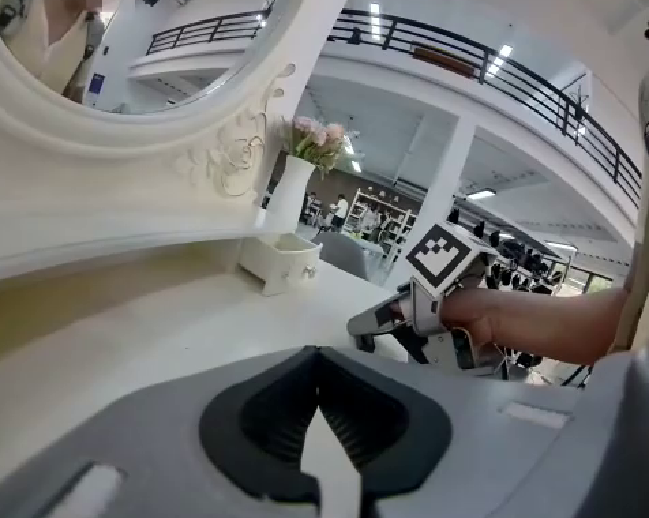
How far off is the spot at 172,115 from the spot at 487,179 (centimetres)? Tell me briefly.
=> The spot at 172,115 lies at a distance from the spot at 487,179 of about 444.1cm.
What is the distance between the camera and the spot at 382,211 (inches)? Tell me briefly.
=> The spot at 382,211 appears at a camera distance of 164.6in.
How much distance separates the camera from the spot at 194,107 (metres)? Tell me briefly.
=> The distance between the lens and the spot at 194,107 is 0.216m.
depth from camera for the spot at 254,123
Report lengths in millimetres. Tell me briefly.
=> From where the picture was taken, the spot at 254,123 is about 337mm away.
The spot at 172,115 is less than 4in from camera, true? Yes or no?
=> No
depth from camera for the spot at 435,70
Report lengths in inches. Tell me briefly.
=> The spot at 435,70 has a depth from the camera of 63.8in.
